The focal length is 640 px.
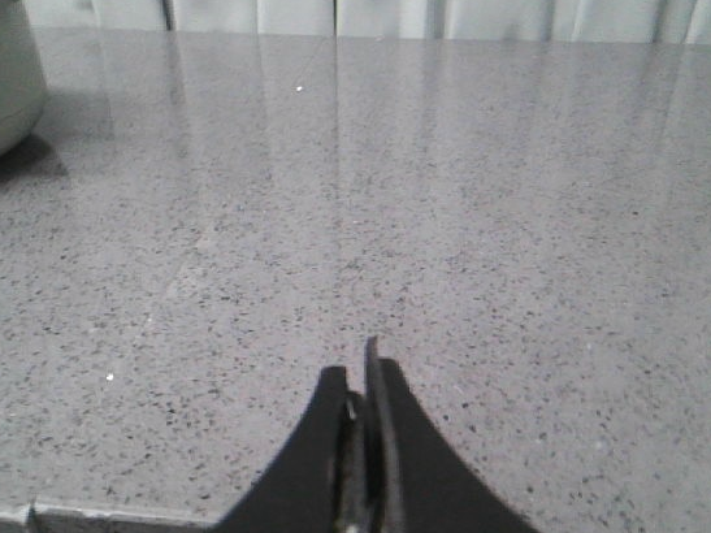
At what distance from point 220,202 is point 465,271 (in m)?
0.15

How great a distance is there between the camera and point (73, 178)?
0.40 meters

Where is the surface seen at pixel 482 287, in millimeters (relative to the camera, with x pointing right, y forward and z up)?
(60, 302, -10)

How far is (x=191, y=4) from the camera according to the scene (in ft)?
2.39

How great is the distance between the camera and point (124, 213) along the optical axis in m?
0.36

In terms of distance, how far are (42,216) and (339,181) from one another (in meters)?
0.17

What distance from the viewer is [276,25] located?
2.406 feet

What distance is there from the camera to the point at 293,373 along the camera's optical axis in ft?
0.83

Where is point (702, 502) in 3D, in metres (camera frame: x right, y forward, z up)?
(0.107, 0.203, -0.072)

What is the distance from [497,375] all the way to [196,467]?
116 mm

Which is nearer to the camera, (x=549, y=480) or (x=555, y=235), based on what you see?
(x=549, y=480)

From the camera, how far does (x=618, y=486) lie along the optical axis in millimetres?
209

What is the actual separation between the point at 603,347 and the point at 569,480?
7.3 cm

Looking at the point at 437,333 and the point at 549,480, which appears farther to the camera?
the point at 437,333

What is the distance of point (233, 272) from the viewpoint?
1.028 feet

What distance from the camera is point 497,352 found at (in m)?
0.26

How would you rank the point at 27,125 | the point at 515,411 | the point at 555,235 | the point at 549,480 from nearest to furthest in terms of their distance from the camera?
the point at 549,480 < the point at 515,411 < the point at 555,235 < the point at 27,125

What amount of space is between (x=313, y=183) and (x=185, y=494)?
231 millimetres

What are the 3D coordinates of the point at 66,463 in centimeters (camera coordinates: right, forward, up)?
(-9.5, 21.5, -6.5)

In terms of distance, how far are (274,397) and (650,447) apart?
13.2 cm

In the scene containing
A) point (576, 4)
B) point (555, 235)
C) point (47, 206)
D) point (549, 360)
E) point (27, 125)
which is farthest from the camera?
point (576, 4)

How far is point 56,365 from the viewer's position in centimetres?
25.5

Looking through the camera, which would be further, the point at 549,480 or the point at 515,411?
the point at 515,411
